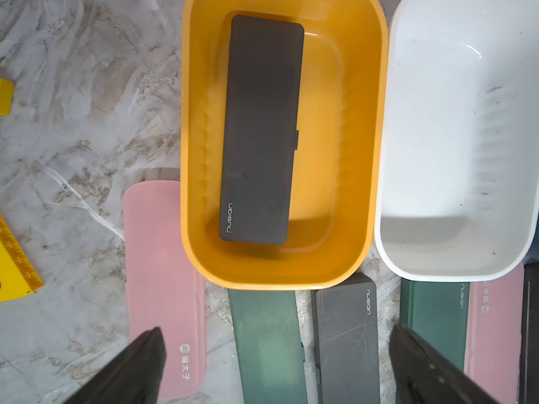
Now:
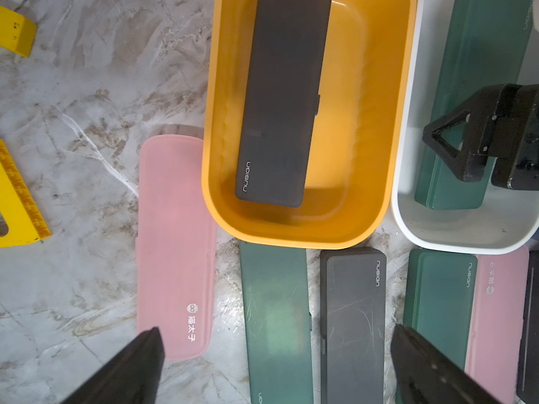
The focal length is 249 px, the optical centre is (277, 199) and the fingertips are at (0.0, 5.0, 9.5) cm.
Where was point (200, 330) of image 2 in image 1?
[194, 368]
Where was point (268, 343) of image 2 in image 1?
[262, 377]
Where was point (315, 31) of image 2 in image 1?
[290, 65]
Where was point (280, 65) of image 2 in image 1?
[255, 105]
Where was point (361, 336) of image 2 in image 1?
[355, 364]
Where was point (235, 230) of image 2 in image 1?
[218, 276]
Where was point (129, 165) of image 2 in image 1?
[114, 211]
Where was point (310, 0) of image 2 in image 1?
[281, 36]
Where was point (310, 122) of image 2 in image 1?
[290, 158]
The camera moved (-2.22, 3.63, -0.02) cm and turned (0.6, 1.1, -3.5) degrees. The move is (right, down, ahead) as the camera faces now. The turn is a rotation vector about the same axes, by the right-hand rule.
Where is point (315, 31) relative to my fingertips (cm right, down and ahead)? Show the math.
Match in image 1: (290, 65)
Lens distortion: small
Corrected for the turn = (290, 65) rotated by (-0.6, -1.1, 3.5) degrees = (293, 69)
Shift in y = 69 − 31 = 38 px
Pixels from centre = 69 − 199 = -130 px
Depth = (focal length × move down − pixels from centre × move ahead) / shift = (249 × 3.63 − (-130) × (-0.02)) / 38 = (903.87 − 2.6) / 38 = 901.27 / 38 = 23.7 cm
Right of the camera ≈ 3.7 cm
Down from the camera ≈ -15.0 cm
Offset = (right, down, depth) − fingertips = (3.7, -15.0, 23.7) − (0.0, 5.0, 9.5) = (3.7, -20.0, 14.2) cm
Between the fingers? no
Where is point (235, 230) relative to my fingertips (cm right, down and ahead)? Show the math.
Match in image 1: (218, 276)
Lens distortion: small
Corrected for the turn = (218, 276) rotated by (-0.6, -1.1, 3.5) degrees = (208, 275)
Shift in y = 275 − 230 = 45 px
Pixels from centre = 275 − 199 = 76 px
Depth = (focal length × move down − pixels from centre × move ahead) / shift = (249 × 3.63 − 76 × (-0.02)) / 45 = (903.87 − (-1.52)) / 45 = 905.39 / 45 = 20.1 cm
Right of the camera = (x − centre x) × depth / focal length = (235 − 277) × 20.1 / 249 = -3.4 cm
Down from the camera = (y − centre y) × depth / focal length = (230 − 199) × 20.1 / 249 = 2.5 cm
Offset = (right, down, depth) − fingertips = (-3.4, 2.5, 20.1) − (0.0, 5.0, 9.5) = (-3.4, -2.5, 10.6) cm
Between the fingers? no
